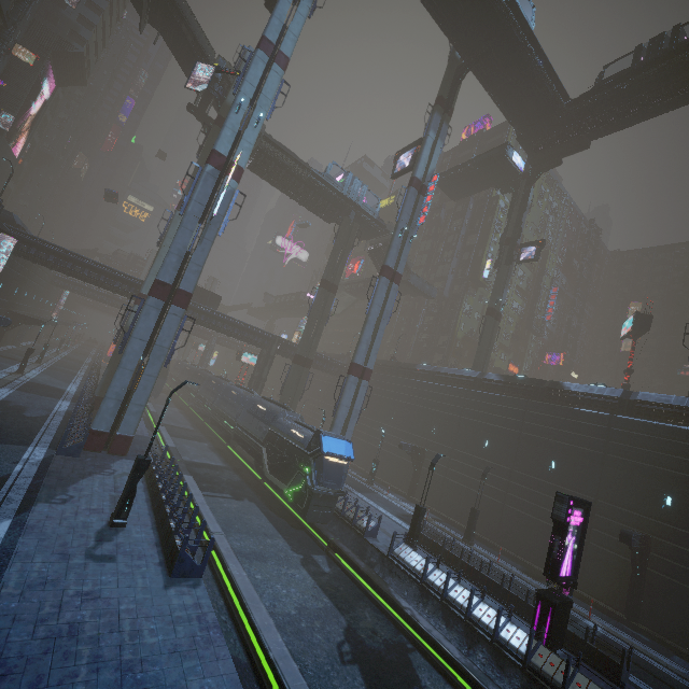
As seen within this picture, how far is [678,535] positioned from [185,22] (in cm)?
5353

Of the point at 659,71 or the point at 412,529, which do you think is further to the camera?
the point at 659,71

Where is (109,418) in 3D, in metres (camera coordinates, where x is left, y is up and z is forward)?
(13.08, -4.10, 19.16)

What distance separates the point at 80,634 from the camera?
7.80 metres

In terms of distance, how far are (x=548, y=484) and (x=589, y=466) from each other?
10.4 ft

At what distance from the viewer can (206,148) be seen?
103 ft

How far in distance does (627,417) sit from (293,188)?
37739 millimetres

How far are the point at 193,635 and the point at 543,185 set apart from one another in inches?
3159

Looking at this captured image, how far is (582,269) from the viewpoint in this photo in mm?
71438

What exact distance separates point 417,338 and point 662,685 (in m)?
45.2

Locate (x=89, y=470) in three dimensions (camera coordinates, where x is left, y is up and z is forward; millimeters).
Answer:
(12114, -6018, 16391)

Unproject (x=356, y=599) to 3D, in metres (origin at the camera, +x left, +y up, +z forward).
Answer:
(-0.54, -11.12, 15.05)

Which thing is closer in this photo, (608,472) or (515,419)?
(608,472)

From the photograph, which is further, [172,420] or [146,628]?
[172,420]

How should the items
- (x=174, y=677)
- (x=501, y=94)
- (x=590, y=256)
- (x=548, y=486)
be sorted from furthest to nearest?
(x=590, y=256) > (x=501, y=94) > (x=548, y=486) > (x=174, y=677)

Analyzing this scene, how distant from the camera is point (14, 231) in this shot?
31328mm

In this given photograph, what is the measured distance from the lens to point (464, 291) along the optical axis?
54.3 metres

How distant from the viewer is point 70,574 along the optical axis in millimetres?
9508

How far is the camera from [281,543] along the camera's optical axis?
59.0 feet

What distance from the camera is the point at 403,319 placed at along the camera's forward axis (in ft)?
201

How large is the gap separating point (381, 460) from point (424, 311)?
26759 millimetres

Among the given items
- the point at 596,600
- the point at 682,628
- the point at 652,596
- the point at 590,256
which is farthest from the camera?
the point at 590,256

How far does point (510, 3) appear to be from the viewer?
28500 millimetres
